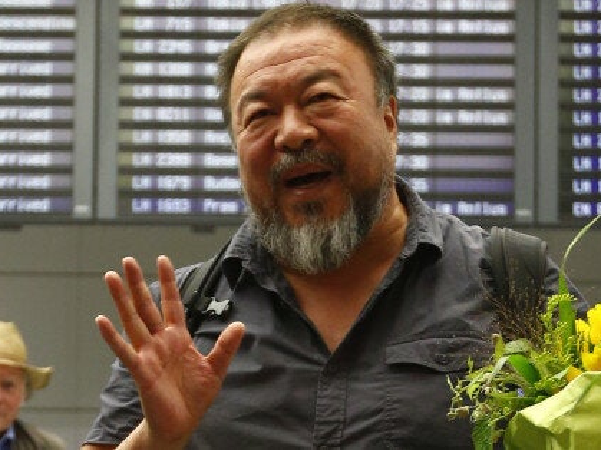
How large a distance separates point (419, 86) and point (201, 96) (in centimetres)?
97

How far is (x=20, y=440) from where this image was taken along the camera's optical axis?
536 centimetres

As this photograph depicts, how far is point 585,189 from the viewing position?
6621 mm

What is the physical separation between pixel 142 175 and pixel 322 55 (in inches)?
164

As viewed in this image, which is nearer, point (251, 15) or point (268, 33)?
point (268, 33)

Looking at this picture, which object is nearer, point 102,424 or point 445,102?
point 102,424

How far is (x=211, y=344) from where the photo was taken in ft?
8.25

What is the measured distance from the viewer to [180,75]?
6.72 m

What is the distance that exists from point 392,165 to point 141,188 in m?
4.09

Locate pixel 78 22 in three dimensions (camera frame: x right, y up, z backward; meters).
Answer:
(-0.98, 0.90, -6.68)

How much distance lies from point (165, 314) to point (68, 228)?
438 cm

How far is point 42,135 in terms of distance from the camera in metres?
6.68

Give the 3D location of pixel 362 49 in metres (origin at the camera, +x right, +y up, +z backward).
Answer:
(0.11, 0.31, -2.67)

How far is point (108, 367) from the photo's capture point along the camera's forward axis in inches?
255

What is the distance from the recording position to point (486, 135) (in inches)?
264

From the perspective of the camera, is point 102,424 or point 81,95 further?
point 81,95

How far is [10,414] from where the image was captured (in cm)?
534

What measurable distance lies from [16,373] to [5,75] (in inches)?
64.2

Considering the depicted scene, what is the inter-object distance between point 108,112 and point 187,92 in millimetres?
361

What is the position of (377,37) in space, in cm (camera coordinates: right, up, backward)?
(14, 34, -271)

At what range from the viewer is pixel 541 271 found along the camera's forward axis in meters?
2.46
